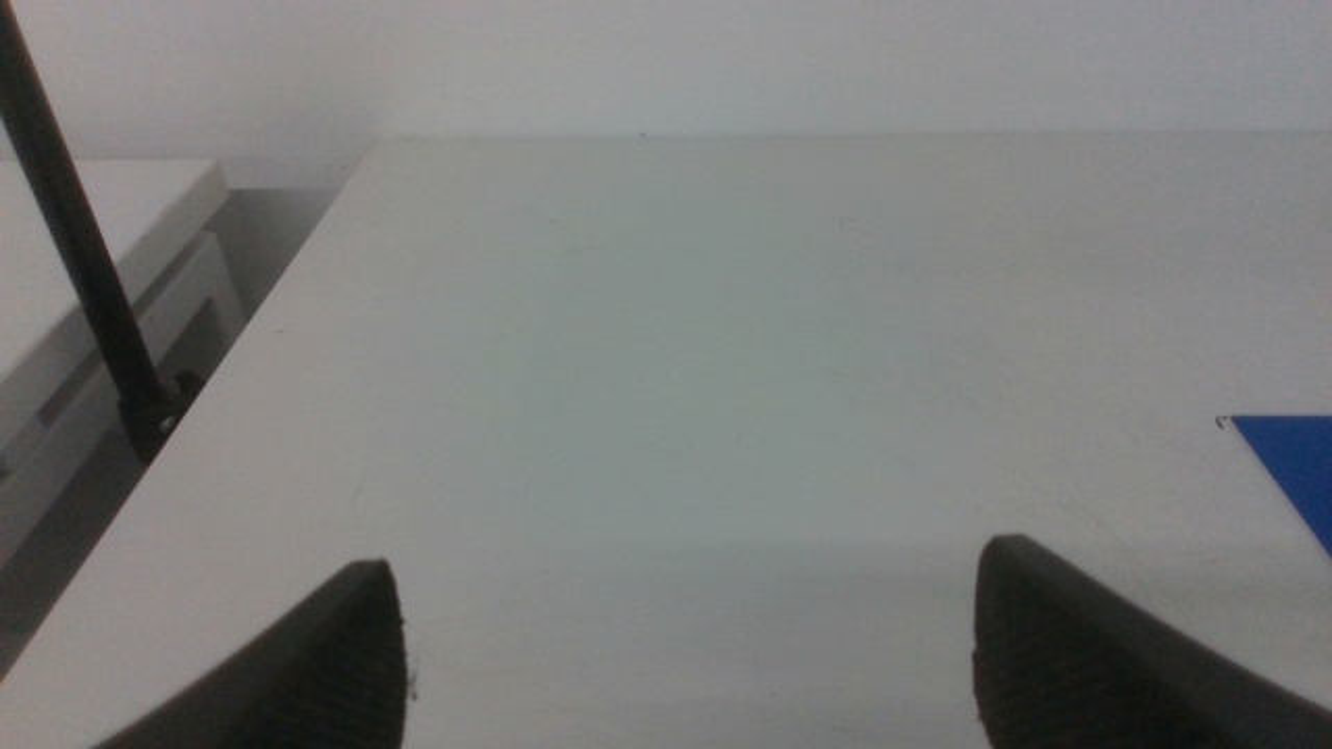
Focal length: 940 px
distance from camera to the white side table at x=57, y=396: 43.9 centimetres
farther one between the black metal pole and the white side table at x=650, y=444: the black metal pole
